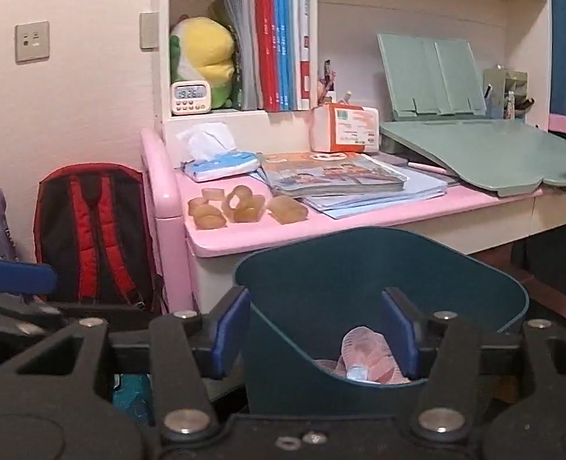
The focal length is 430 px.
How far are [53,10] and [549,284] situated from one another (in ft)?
5.381

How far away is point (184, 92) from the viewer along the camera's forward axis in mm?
757

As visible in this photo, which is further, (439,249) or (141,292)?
(141,292)

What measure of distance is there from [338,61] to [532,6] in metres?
0.679

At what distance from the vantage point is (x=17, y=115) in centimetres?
81.4

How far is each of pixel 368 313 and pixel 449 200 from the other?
20.9 centimetres

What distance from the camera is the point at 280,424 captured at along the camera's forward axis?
0.059 meters

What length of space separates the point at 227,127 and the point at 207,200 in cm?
24.6

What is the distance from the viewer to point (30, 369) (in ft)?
0.235

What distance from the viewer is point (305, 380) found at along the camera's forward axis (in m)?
0.281

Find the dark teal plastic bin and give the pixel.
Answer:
(376,294)

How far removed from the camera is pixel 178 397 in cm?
6.5

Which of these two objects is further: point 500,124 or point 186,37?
point 500,124

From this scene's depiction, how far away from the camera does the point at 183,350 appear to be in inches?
3.23

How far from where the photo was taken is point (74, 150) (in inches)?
34.89

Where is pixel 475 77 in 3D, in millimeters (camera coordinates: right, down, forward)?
(511, -403, 1020)

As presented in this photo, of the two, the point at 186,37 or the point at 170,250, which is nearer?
the point at 170,250

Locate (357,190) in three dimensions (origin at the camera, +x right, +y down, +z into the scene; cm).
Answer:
(10.0, -5.3, 57.4)
